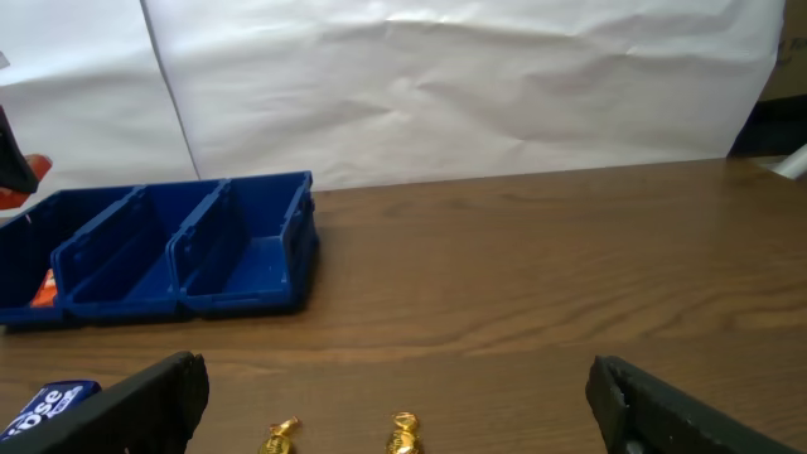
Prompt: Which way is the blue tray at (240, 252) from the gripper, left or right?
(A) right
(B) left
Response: B

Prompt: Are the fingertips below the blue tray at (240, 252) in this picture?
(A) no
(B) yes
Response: B

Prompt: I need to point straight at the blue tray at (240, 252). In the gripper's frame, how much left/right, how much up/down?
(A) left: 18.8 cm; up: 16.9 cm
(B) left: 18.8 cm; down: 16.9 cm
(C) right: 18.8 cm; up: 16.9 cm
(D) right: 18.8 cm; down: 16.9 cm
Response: B

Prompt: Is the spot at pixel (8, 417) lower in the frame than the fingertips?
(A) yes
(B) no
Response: A

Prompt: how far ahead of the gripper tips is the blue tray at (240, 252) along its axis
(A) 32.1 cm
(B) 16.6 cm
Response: A

